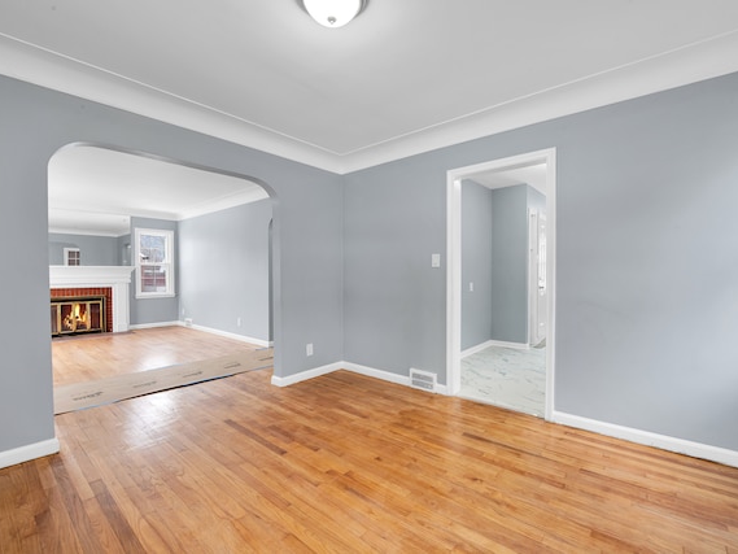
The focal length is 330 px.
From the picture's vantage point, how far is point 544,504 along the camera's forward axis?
1.79 m

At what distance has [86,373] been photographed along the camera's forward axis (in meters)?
4.19

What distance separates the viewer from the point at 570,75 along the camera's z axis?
2397 mm

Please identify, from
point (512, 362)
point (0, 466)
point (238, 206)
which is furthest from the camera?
point (238, 206)

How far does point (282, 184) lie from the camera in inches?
145

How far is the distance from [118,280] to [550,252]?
8.13 metres

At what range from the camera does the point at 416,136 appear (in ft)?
11.5

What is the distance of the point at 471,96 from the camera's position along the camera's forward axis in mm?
2690

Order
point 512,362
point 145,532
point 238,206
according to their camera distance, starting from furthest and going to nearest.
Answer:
1. point 238,206
2. point 512,362
3. point 145,532

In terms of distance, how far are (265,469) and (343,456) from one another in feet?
1.68

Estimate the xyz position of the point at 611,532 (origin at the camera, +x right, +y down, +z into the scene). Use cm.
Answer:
(117, 123, 159)

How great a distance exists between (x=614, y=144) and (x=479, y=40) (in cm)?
132

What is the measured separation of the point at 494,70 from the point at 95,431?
13.4ft

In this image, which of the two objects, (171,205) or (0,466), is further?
(171,205)

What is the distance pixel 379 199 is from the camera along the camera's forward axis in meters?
3.94

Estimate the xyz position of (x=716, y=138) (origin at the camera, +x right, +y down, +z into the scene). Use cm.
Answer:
(226, -90, 214)

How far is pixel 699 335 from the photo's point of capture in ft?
7.21

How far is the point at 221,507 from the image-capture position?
1783mm

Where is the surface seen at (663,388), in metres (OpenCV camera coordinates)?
(2.06, 0.78, 2.31)

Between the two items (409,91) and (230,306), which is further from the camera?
(230,306)

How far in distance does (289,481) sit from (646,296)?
8.97ft

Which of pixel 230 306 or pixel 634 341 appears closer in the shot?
pixel 634 341

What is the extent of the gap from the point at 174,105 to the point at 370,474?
321 centimetres
